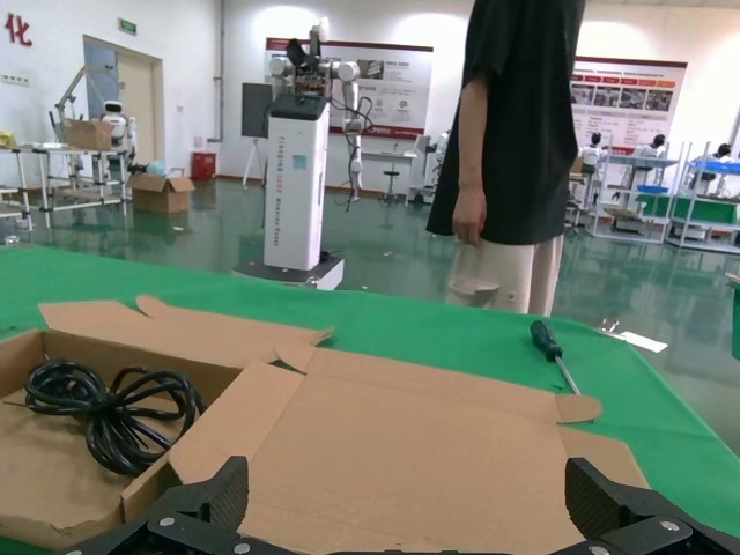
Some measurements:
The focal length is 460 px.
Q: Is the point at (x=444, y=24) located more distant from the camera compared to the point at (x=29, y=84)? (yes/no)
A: yes
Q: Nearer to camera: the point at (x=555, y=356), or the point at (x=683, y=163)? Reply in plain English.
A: Of the point at (x=555, y=356) and the point at (x=683, y=163), nearest the camera position is the point at (x=555, y=356).
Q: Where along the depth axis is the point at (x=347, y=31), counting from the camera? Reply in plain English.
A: The point at (x=347, y=31) has a depth from the camera of 6.37 meters.
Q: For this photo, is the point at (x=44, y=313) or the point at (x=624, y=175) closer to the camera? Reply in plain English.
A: In the depth comparison of the point at (x=44, y=313) and the point at (x=624, y=175), the closer one is the point at (x=44, y=313).
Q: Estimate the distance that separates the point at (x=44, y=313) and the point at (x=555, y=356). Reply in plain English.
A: Going straight from the point at (x=44, y=313) to the point at (x=555, y=356) covers 0.63 meters.
